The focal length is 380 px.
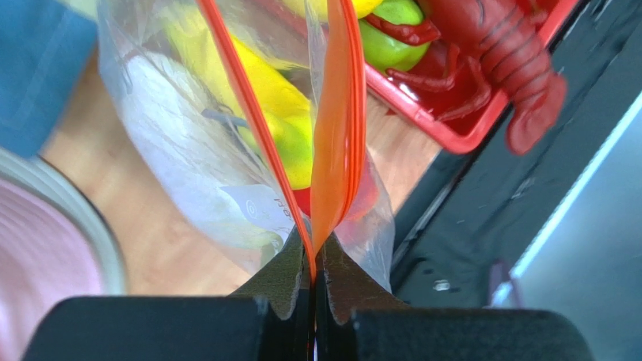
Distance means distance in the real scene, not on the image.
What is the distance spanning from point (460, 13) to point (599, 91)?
246 mm

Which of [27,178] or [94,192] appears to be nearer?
[27,178]

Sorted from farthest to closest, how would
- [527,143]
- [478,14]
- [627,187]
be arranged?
[627,187]
[527,143]
[478,14]

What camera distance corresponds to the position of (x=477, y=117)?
30.2 cm

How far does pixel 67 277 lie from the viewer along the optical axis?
0.945 feet

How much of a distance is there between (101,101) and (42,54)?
86 millimetres

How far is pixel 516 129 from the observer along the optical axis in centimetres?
30.4

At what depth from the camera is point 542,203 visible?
41.1cm

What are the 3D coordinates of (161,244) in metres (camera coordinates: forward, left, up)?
(0.342, 0.147, -0.060)

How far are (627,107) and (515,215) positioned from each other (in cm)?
17.4

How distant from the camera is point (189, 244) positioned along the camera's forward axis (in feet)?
1.137

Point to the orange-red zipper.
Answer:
[336,121]

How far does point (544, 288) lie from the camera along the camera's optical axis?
43.3 cm

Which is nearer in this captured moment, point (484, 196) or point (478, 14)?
point (478, 14)

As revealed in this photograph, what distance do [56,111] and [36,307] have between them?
0.463 feet

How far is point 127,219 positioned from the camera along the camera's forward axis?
0.332 m

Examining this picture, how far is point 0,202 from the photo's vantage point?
0.269 meters

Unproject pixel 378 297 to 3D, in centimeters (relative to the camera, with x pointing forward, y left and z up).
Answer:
(7.7, -1.2, -2.4)
